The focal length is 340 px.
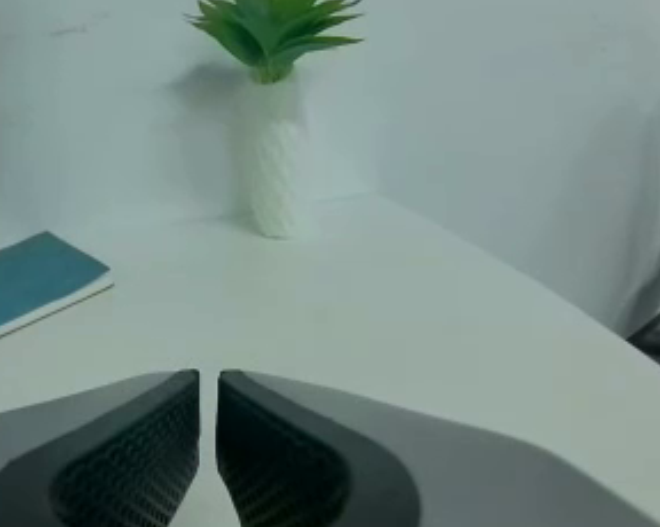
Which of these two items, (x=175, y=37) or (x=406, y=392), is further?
(x=175, y=37)

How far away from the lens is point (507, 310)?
266mm

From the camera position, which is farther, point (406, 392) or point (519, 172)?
point (519, 172)

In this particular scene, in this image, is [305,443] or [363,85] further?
[363,85]

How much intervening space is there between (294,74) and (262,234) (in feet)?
0.60

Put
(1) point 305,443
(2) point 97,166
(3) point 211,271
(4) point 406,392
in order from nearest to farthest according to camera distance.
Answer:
1. (1) point 305,443
2. (4) point 406,392
3. (3) point 211,271
4. (2) point 97,166

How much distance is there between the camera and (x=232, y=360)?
221 millimetres

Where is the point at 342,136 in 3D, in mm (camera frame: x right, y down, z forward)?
(23, -175, 473)

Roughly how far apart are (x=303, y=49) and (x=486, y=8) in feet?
1.35

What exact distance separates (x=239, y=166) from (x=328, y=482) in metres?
0.42

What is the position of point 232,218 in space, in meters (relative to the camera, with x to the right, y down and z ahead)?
(-0.125, -0.057, 0.439)

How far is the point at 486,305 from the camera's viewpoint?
27.3 cm

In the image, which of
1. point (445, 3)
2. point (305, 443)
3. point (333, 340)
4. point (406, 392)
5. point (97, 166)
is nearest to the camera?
point (305, 443)

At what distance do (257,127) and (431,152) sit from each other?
31.6 centimetres

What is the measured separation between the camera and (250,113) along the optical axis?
0.33 m

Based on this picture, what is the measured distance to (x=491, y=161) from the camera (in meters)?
0.60

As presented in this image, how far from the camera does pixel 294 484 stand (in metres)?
0.08

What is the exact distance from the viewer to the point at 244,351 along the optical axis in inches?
9.01

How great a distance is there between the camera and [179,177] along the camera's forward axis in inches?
16.20

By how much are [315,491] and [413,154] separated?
0.52 meters

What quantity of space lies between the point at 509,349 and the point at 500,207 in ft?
1.62

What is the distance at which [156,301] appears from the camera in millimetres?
272

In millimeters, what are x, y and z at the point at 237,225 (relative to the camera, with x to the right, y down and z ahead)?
(-114, -46, 423)
